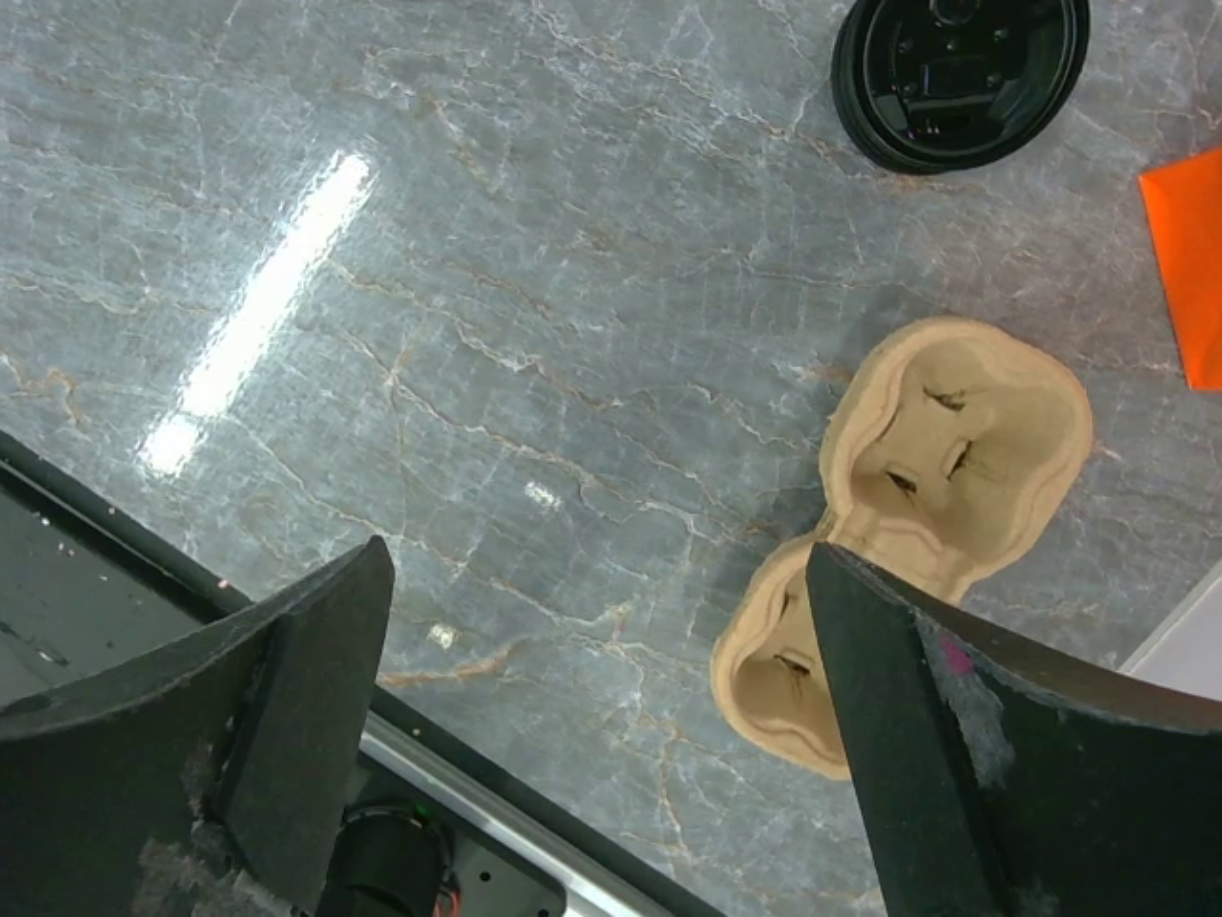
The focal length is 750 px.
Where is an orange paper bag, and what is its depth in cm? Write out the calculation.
Pixel: (1180, 191)
Edge pixels: (1180, 163), (1180, 354)
Size in pixels = 354 - 163 = 191 px
Actual size ≈ 9.3 cm
Distance from the camera = focal length · actual size / size in pixels = 750 · 9.3 / 191 = 36.5 cm
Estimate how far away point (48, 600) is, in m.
0.380
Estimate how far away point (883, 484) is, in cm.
35.6
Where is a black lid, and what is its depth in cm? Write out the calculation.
Pixel: (944, 85)
Edge pixels: (833, 86), (1072, 86)
Size in pixels = 1072 - 833 = 239 px
Actual size ≈ 9.6 cm
Distance from the camera = focal length · actual size / size in pixels = 750 · 9.6 / 239 = 30.1 cm
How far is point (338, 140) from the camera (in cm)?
34.7
